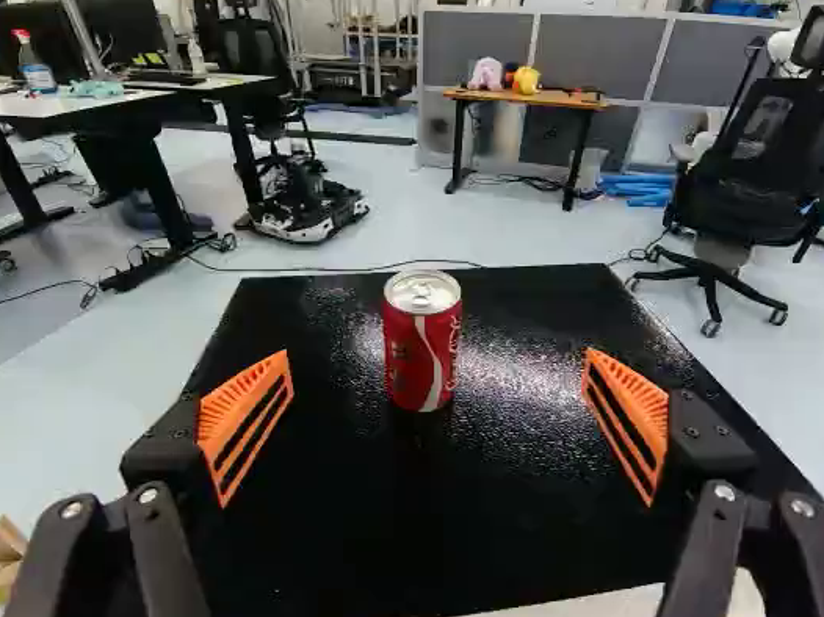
<question>Find the true width of the red can near column 422, row 342. Answer in inches.</question>
<answer>2.0 inches.</answer>
<question>How much distance separates the camera from the red can near column 422, row 342 (inches)?</question>
<answer>9.9 inches.</answer>
<question>From the image, estimate how long the red can near column 422, row 342 really is. Answer in inches.</question>
<answer>4.4 inches.</answer>
